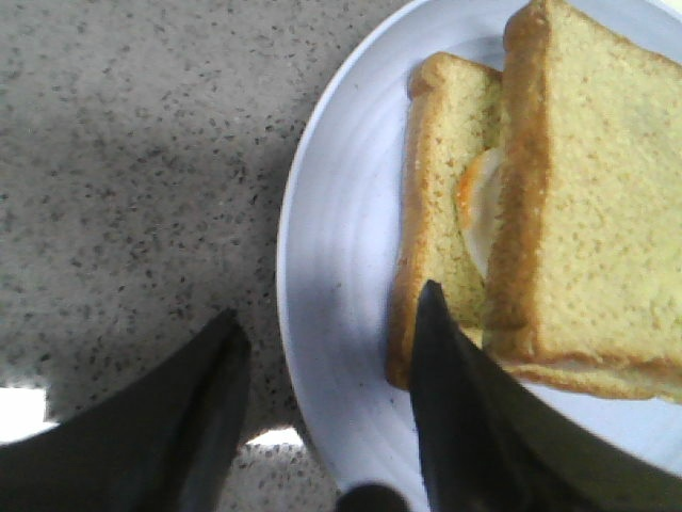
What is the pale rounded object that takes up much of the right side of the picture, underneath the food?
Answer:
It is a plate.
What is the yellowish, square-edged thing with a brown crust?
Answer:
A slice of bread
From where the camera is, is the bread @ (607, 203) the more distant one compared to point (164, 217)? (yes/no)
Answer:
No.
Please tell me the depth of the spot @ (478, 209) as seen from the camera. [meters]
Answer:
0.173
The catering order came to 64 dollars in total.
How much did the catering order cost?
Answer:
64 dollars
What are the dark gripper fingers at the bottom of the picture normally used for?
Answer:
They are used for grasping and holding things.
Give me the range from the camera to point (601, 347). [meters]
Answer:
0.138
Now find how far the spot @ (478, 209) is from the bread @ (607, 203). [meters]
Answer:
0.038
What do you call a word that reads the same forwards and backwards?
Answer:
A palindrome
